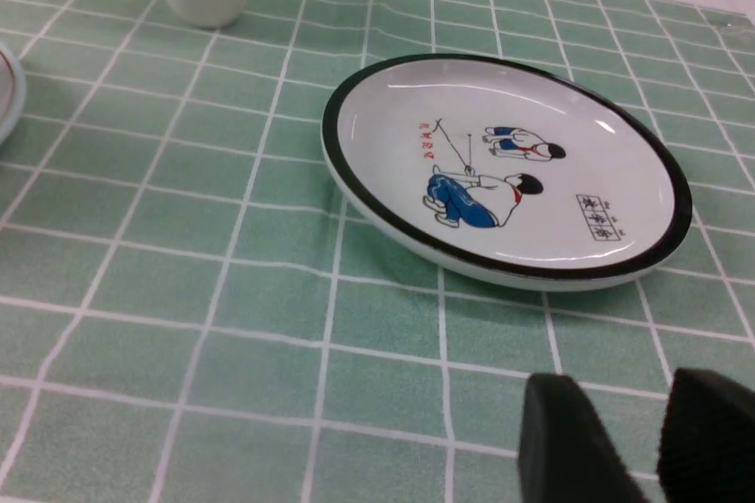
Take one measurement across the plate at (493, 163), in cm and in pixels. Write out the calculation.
True span ≈ 18.6 cm
Opposite edges: (325, 113), (686, 233)
Apparent span = √((686 - 325)² + (233 - 113)²) = 380 px
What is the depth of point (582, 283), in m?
0.292
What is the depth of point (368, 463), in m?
0.236
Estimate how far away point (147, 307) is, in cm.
26.9
